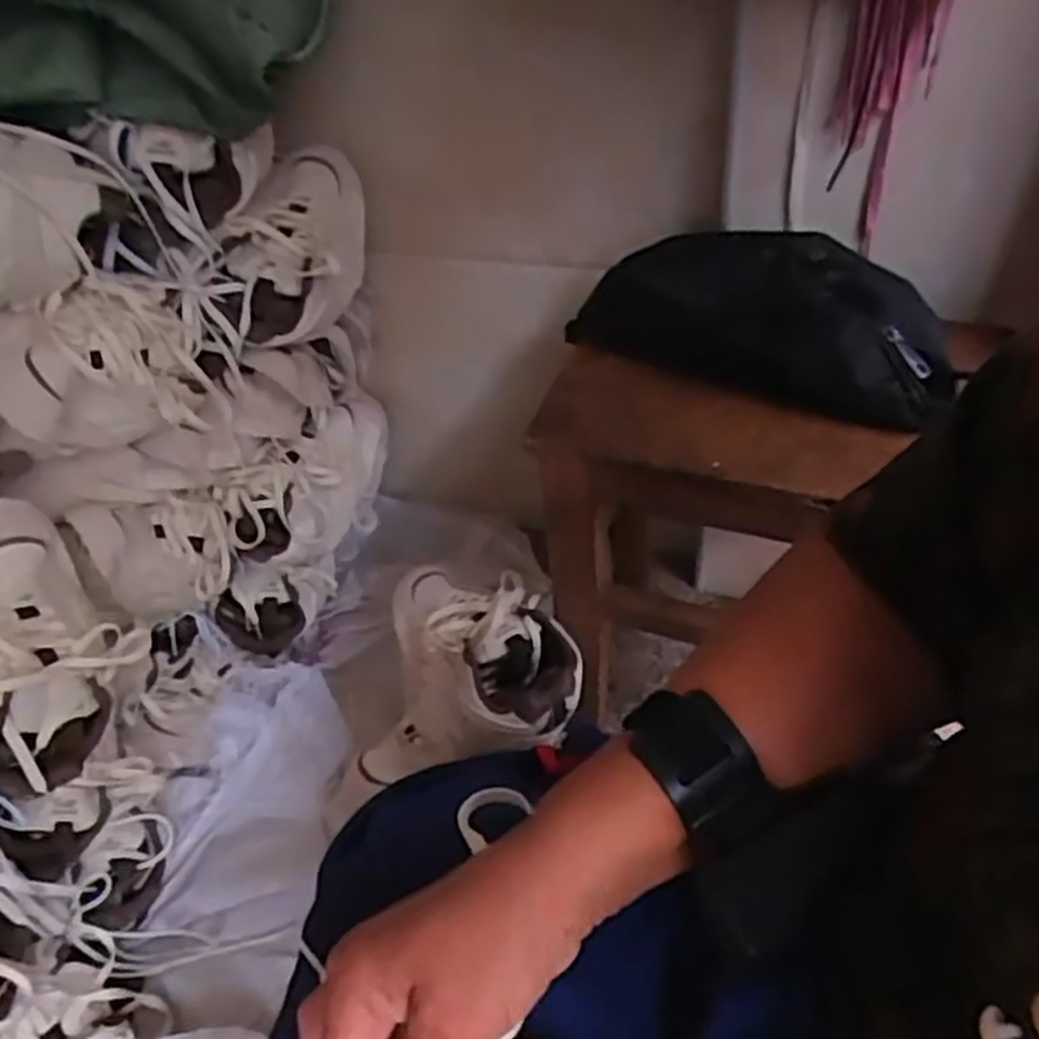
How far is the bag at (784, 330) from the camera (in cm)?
64.5
